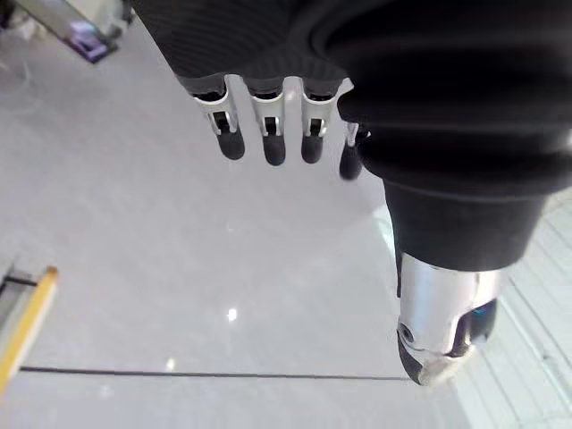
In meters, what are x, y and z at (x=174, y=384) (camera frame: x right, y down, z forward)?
(-0.216, 0.292, 0.478)

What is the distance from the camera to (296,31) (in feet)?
0.223

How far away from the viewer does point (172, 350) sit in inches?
19.93

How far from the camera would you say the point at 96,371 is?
40.5cm

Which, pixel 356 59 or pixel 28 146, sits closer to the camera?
pixel 356 59

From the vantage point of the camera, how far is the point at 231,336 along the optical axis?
62.2 cm

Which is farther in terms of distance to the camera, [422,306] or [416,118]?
[422,306]

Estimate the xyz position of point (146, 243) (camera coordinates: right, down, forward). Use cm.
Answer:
(-32.6, 4.9, 58.6)

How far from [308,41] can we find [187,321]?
1.960 feet

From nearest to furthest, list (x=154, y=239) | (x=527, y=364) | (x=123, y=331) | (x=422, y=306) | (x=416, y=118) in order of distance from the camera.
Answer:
(x=416, y=118) < (x=422, y=306) < (x=123, y=331) < (x=154, y=239) < (x=527, y=364)

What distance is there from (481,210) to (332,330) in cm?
92.4

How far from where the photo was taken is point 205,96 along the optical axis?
0.114 m

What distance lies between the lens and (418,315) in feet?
0.394

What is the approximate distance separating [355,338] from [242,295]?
50.6cm

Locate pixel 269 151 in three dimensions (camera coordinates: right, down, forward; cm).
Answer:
(-1.9, -5.1, 19.7)

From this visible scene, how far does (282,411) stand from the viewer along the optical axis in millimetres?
618

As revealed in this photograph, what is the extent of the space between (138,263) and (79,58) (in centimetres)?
63.3

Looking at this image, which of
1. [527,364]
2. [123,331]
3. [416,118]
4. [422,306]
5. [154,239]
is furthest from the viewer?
[527,364]

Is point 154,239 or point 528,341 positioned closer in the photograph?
point 154,239

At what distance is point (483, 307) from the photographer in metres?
0.097

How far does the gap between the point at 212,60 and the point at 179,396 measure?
560mm

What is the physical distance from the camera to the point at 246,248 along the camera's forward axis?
81.4 centimetres

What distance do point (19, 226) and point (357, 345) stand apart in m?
0.960
